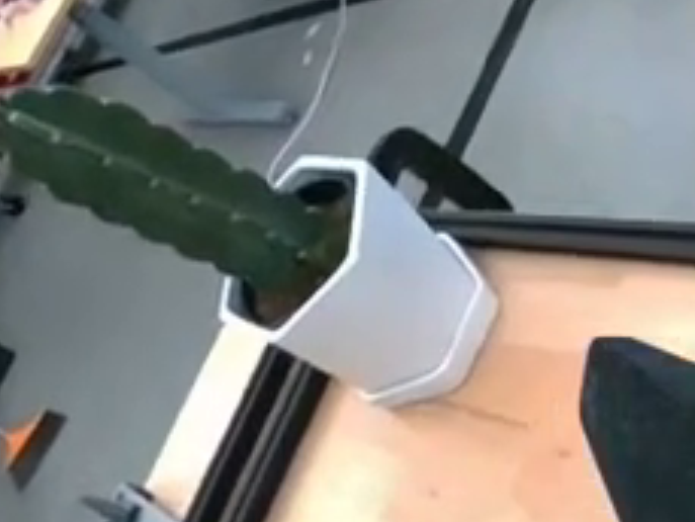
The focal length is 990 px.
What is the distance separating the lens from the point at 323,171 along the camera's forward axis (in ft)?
2.183

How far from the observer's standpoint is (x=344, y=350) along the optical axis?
2.112 feet

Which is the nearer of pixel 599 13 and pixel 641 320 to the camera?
pixel 641 320

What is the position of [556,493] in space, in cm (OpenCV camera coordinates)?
(11.3, 13.0, 59.6)

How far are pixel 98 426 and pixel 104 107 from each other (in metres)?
2.389

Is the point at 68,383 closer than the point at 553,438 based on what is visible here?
No

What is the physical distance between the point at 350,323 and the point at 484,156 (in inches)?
63.23

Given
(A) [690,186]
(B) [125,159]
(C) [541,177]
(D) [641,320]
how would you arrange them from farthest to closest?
(C) [541,177] > (A) [690,186] > (D) [641,320] > (B) [125,159]

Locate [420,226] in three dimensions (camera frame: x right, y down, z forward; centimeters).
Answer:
(4.3, -2.3, 65.6)

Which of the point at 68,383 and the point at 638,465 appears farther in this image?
the point at 68,383

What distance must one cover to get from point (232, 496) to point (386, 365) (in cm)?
20.1

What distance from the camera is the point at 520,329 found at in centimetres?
67.4

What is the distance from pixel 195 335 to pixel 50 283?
3.977ft

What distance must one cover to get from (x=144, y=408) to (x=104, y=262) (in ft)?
2.710

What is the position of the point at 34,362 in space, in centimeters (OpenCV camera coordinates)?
(-110.9, 36.4, 337.1)

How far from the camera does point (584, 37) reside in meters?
2.138

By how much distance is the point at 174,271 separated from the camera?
115.24 inches

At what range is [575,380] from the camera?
2.046ft

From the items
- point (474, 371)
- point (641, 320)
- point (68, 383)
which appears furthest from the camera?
point (68, 383)

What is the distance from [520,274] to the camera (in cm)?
69.8

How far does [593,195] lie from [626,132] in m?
0.135

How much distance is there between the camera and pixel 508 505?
615mm

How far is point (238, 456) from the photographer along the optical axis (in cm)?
79.5
